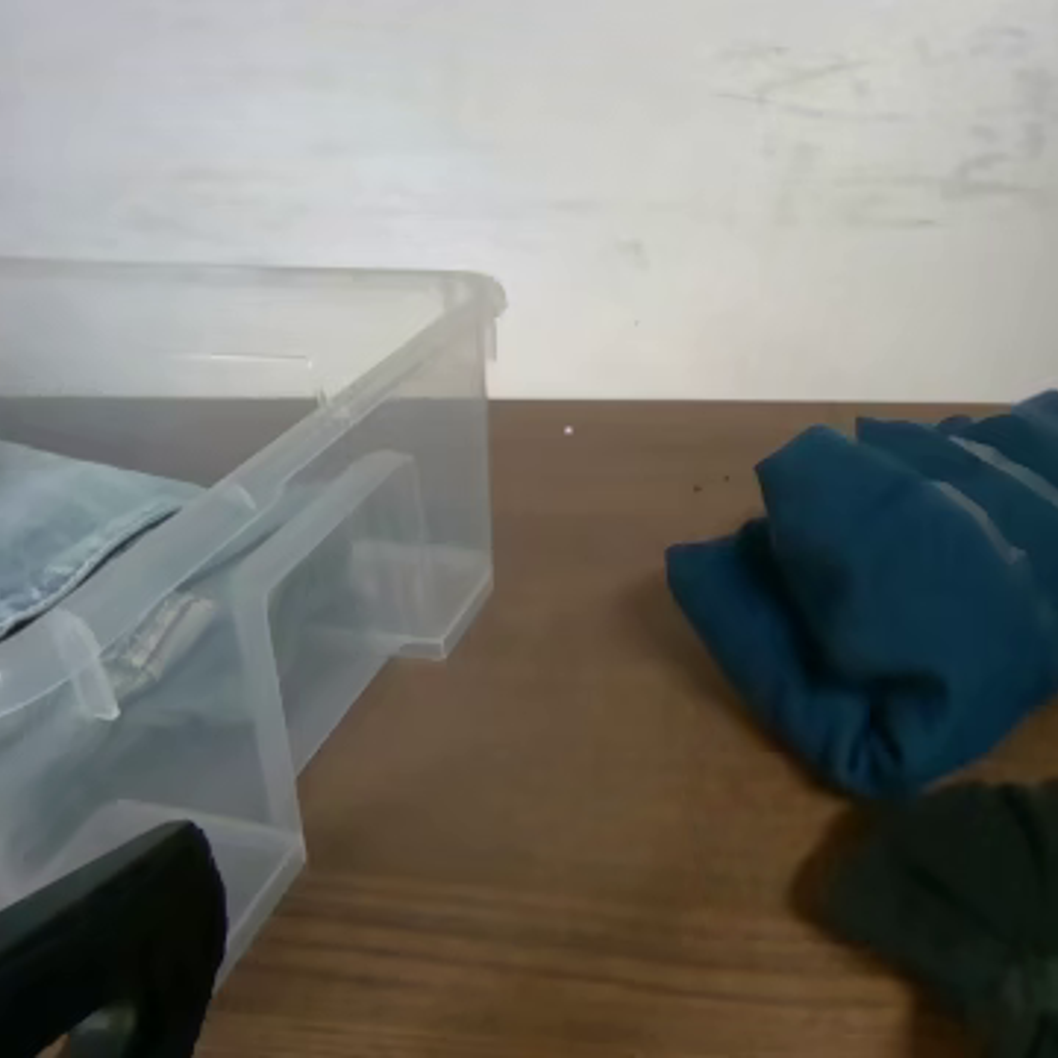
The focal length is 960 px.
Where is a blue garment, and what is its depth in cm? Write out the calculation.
Location: (965, 545)
Opposite edges: (847, 438), (1053, 692)
Size in pixels = sqrt((1053 - 847)^2 + (692 - 438)^2) = 327 px
Physical size: about 11.1 cm
Distance from the camera = focal length * physical size / size in pixels = 960 * 11.1 / 327 = 32.6 cm
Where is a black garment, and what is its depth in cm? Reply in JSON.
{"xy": [997, 880], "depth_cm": 25.5}
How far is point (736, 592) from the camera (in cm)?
33.5
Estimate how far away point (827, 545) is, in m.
0.29
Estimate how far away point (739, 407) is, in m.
0.61
